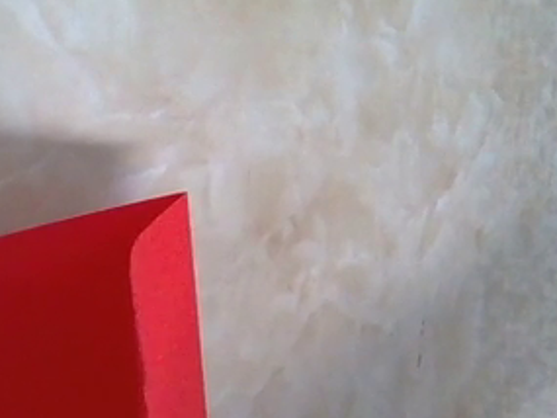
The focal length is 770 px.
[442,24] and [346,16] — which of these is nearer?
[346,16]

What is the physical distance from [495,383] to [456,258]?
3.93 inches

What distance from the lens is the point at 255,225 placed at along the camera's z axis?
0.21 m

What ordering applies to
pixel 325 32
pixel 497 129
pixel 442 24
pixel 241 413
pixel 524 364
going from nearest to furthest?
1. pixel 241 413
2. pixel 325 32
3. pixel 442 24
4. pixel 497 129
5. pixel 524 364

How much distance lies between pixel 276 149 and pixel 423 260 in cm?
12.2

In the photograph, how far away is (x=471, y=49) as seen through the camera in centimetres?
36.3

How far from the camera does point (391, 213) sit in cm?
29.4

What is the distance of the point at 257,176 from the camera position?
215mm

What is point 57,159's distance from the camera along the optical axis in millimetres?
151

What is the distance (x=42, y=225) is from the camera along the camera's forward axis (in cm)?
14.5

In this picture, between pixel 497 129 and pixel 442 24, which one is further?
pixel 497 129

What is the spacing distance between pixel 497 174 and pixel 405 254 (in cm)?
11.8

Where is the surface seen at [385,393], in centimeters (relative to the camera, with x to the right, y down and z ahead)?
(4.1, 7.0, 29.7)

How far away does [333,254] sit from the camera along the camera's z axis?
256 millimetres

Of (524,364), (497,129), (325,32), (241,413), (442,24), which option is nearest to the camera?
(241,413)

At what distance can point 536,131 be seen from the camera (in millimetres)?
461

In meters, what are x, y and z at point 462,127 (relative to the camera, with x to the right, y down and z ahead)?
(0.078, -0.034, 0.358)

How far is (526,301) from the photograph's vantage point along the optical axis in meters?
0.47

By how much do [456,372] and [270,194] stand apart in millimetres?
185

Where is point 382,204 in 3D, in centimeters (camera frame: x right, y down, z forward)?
(3.6, -0.1, 28.7)

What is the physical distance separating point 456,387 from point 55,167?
267 millimetres

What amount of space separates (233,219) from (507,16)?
0.824 ft
